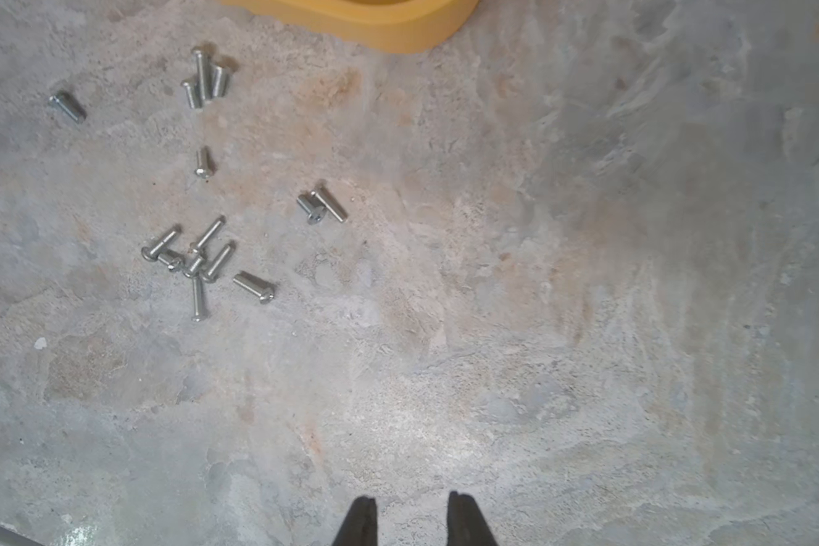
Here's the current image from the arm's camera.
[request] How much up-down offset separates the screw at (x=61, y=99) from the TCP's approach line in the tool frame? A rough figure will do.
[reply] up by 3 inches
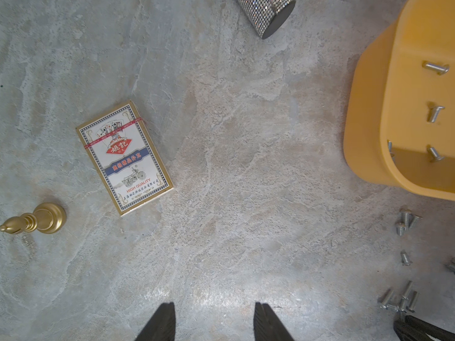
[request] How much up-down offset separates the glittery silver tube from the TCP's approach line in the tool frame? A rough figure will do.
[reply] up by 5 inches
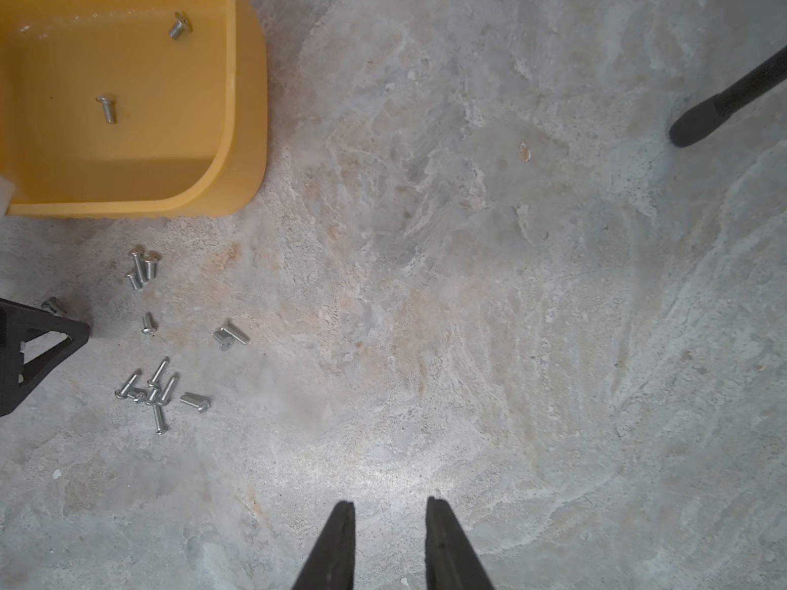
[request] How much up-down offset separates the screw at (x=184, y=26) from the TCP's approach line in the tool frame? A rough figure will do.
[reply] up by 6 inches
